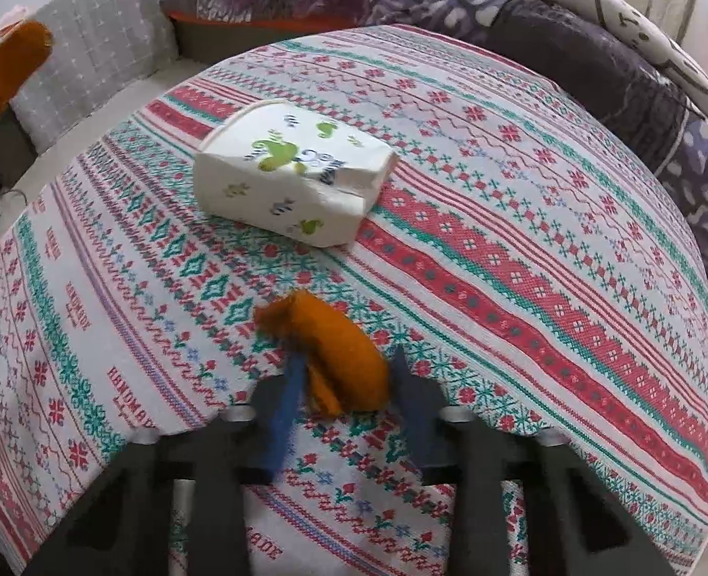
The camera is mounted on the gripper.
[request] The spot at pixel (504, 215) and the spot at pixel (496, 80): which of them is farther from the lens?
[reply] the spot at pixel (496, 80)
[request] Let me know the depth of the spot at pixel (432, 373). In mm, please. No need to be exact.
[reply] 124 millimetres
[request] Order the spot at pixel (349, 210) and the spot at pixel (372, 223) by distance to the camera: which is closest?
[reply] the spot at pixel (349, 210)
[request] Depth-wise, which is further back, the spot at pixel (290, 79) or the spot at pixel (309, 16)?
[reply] the spot at pixel (309, 16)
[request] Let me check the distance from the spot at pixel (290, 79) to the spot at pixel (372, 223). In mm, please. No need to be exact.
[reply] 165 millimetres
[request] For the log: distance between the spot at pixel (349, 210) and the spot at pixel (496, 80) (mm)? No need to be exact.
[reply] 237 millimetres
